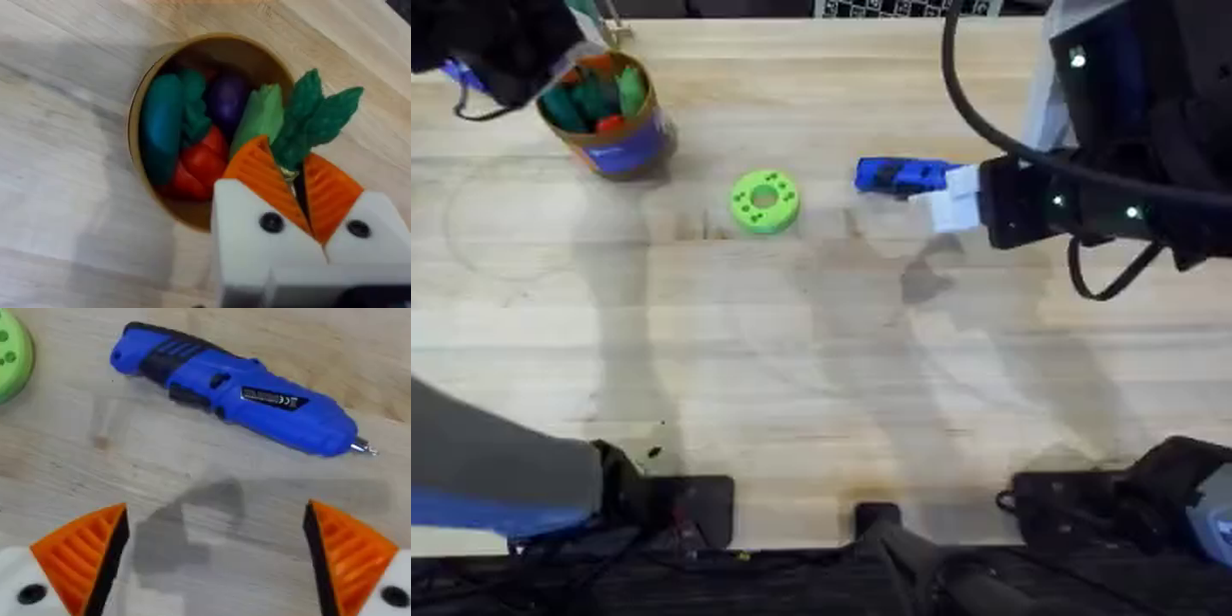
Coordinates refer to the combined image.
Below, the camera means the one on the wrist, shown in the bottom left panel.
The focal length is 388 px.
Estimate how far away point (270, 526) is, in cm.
33.4
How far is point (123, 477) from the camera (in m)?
0.34
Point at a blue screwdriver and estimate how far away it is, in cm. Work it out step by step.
Location: (230, 398)
Endpoints: (234, 424), (259, 362)
Size in pixels = √((259 − 234)² + (424 − 362)²) = 67 px
Real size ≈ 5.2 cm
Distance from the camera = focal length × real size ÷ size in pixels = 388 × 5.2 ÷ 67 = 30.1 cm
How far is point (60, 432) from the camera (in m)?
0.34
